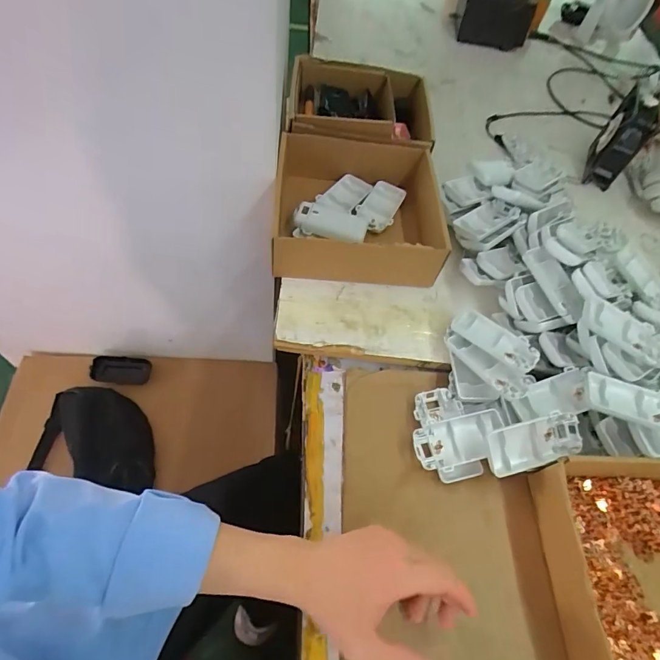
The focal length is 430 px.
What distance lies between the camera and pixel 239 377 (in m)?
0.892

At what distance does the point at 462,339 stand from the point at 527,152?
1.277 feet

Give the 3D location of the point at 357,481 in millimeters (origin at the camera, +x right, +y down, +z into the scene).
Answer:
(27, 152, 431)

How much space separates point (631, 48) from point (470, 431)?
1.136 metres

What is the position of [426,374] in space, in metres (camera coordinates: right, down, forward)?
(0.111, 0.051, 0.493)

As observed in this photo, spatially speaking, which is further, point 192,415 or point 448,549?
point 192,415

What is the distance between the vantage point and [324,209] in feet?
1.775

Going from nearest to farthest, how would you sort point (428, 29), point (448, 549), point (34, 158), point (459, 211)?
point (448, 549) < point (34, 158) < point (459, 211) < point (428, 29)

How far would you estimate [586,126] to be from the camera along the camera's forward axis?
77.8 cm

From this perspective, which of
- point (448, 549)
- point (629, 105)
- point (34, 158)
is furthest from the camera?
point (629, 105)

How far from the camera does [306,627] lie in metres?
0.361

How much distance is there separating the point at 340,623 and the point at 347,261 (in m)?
0.348

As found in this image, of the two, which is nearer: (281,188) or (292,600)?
(292,600)

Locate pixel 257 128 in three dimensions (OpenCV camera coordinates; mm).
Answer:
(-70, -195, 415)

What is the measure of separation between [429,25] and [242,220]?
0.803 meters

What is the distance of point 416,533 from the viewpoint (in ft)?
1.334

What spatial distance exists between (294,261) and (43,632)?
44.2cm

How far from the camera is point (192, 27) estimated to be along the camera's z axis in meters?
0.223

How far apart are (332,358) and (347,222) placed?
182 millimetres

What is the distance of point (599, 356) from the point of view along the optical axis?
17.60 inches

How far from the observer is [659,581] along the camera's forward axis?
396mm

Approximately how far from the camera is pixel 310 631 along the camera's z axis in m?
0.359

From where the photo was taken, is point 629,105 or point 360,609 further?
point 629,105
